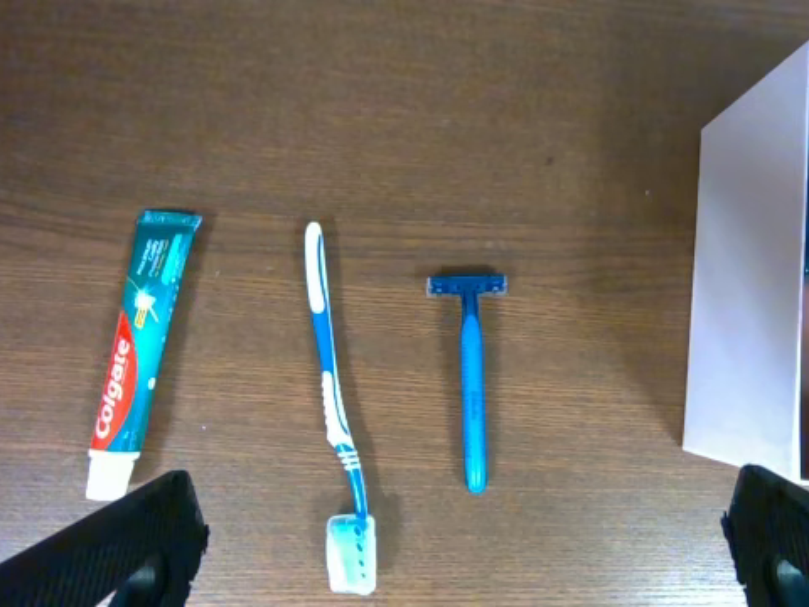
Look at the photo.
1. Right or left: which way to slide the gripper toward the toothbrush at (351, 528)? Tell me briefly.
Measured against the claw, the toothbrush at (351, 528) lies left.
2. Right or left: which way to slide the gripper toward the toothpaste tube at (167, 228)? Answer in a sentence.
Measured against the claw, the toothpaste tube at (167, 228) lies left.
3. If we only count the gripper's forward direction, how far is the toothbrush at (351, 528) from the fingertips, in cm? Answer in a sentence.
Along the gripper's pointing direction, the toothbrush at (351, 528) lies ahead of the fingertips by 12.5 centimeters.
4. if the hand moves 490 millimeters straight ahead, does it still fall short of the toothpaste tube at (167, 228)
no
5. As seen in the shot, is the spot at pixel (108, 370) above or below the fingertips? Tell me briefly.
The spot at pixel (108, 370) appears above the fingertips in the shot.
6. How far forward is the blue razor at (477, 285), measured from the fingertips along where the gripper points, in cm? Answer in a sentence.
The along-axis distance from the fingertips to the blue razor at (477, 285) works out to 19.8 centimeters.
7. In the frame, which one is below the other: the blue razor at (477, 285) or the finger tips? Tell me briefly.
In the frame, the finger tips are below the blue razor at (477, 285).
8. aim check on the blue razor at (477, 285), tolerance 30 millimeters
no
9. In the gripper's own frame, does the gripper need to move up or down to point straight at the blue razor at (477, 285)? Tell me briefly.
It's down.
